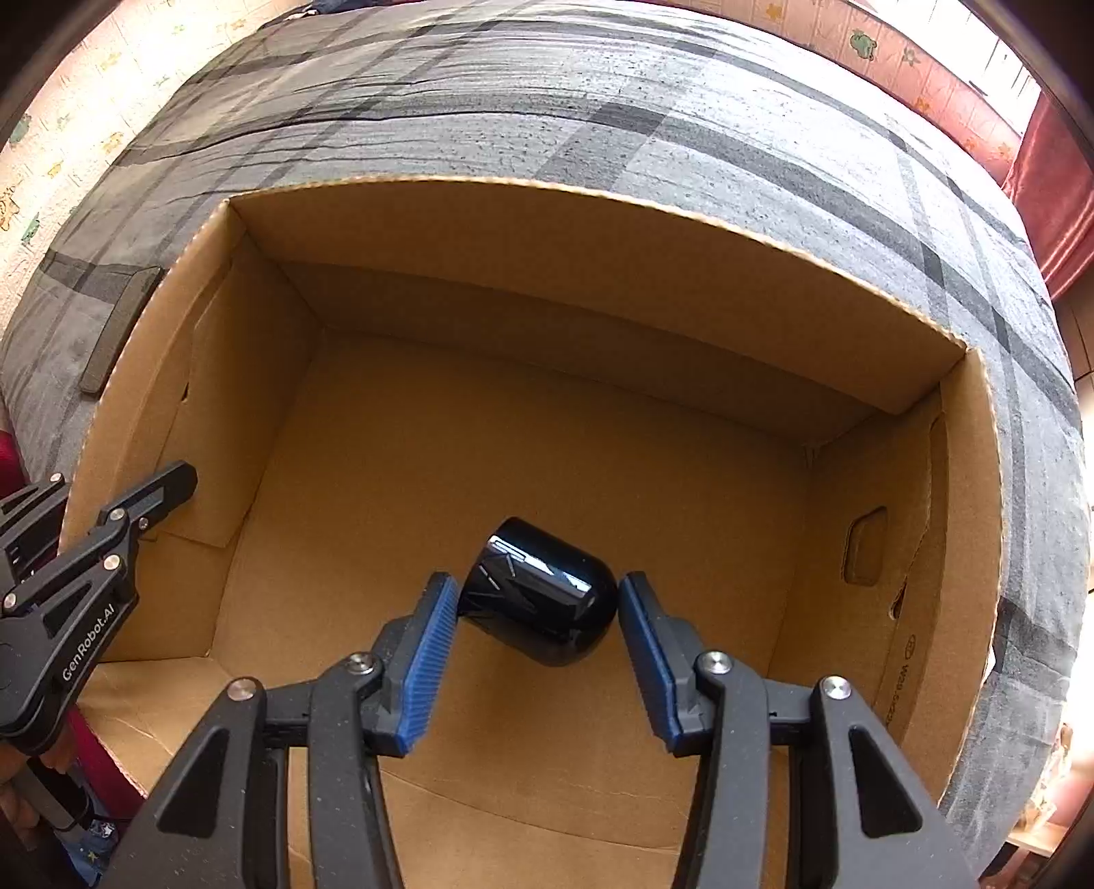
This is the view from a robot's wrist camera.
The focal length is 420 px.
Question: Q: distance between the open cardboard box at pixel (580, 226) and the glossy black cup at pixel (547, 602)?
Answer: They're about 10.5 cm apart.

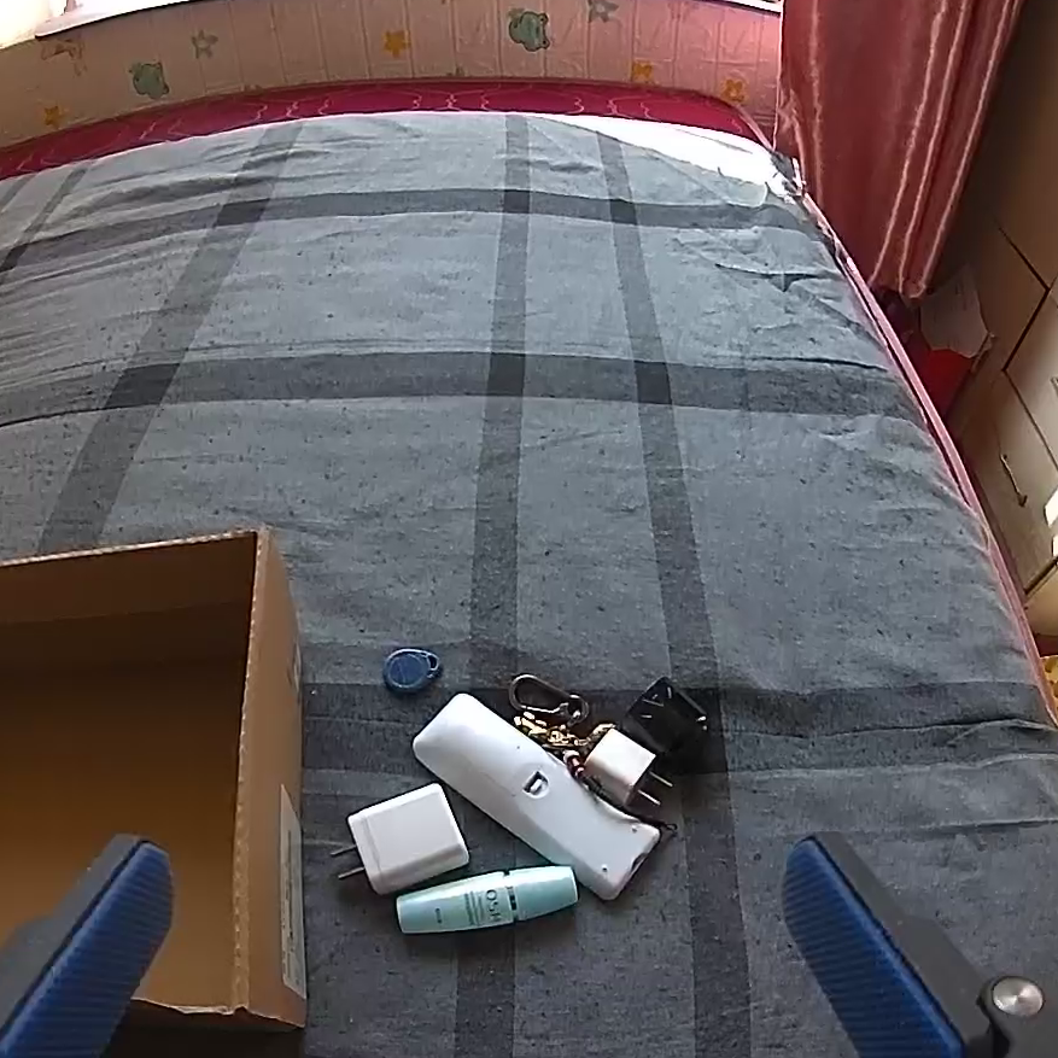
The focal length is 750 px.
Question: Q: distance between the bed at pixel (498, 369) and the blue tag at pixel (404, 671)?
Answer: They're about 27.9 cm apart.

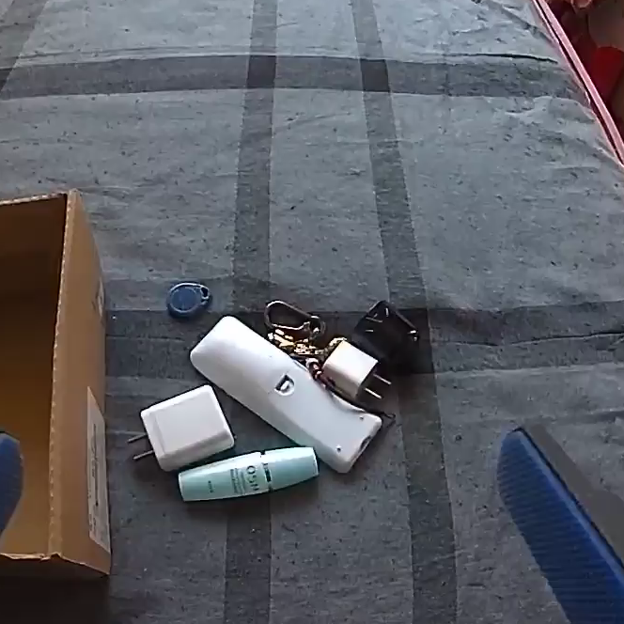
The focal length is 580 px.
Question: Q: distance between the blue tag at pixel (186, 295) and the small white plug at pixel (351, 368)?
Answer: They're about 13.4 cm apart.

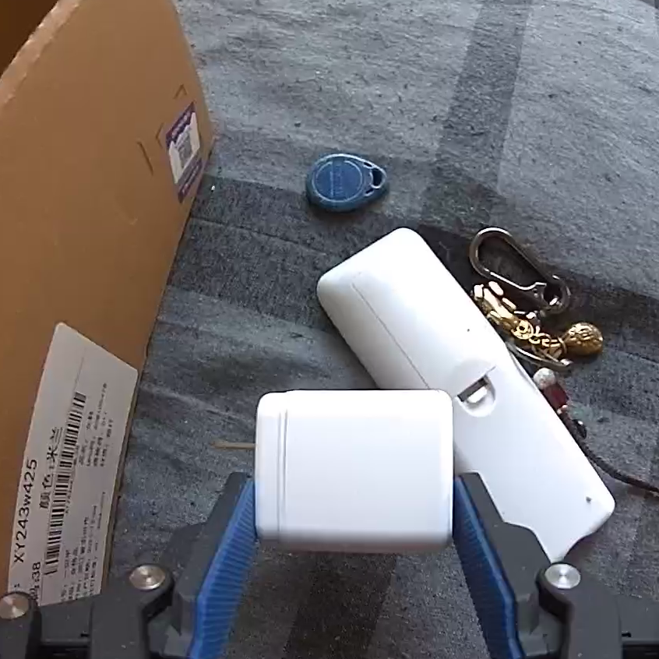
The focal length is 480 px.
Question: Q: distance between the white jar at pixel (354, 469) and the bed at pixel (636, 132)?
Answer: They're about 22.0 cm apart.

